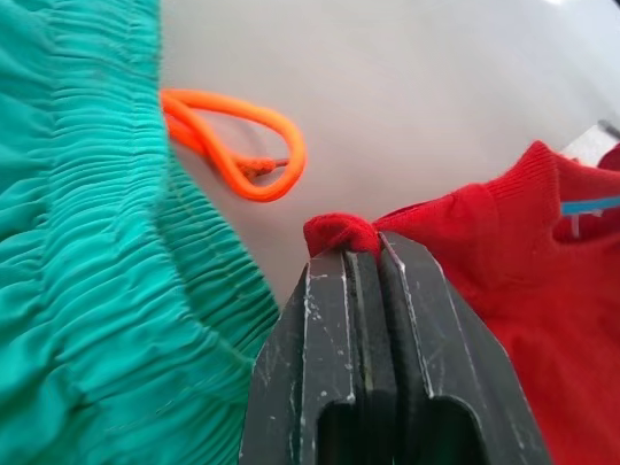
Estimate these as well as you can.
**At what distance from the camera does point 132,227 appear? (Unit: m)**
Around 0.085 metres

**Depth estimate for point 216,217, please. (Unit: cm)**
Around 11.0 centimetres

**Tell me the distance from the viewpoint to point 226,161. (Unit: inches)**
Around 5.1 inches

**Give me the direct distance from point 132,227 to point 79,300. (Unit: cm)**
Around 1.6 centimetres

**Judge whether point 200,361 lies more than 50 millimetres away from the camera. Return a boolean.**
True

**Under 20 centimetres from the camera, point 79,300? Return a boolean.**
True

